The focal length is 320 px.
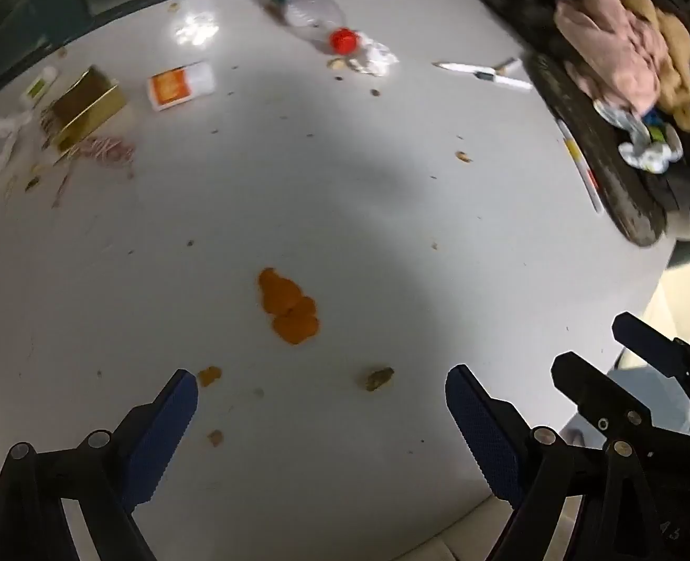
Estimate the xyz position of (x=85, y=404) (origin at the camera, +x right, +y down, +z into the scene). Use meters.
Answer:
(-0.216, 0.106, 0.191)

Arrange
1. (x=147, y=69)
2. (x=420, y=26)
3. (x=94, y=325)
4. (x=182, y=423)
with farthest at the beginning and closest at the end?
(x=420, y=26)
(x=147, y=69)
(x=94, y=325)
(x=182, y=423)

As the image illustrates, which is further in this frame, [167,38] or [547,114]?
[547,114]

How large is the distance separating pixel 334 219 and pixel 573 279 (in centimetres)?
30.1

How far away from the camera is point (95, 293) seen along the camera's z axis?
214 mm

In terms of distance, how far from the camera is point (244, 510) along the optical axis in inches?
7.96

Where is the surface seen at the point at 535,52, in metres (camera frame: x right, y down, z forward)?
(0.418, -0.483, 0.469)

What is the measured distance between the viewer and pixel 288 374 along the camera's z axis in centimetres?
23.7

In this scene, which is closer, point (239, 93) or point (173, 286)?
point (173, 286)

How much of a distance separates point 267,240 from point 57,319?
0.688 feet

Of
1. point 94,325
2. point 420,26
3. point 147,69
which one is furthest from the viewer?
point 420,26

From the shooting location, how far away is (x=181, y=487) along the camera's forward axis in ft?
0.641

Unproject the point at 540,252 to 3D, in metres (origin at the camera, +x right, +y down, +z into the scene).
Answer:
(0.225, -0.032, 0.320)

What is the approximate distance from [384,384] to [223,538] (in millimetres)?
195

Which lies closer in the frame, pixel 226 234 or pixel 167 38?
pixel 226 234

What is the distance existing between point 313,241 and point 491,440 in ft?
0.704

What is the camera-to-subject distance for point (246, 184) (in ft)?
0.869

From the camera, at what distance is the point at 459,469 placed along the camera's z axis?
24.6cm

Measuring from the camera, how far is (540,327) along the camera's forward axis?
29.8 centimetres

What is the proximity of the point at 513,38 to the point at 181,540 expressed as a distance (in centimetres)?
92.1

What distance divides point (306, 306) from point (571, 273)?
0.321 meters

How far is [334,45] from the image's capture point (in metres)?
0.296

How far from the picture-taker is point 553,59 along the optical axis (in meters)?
0.421
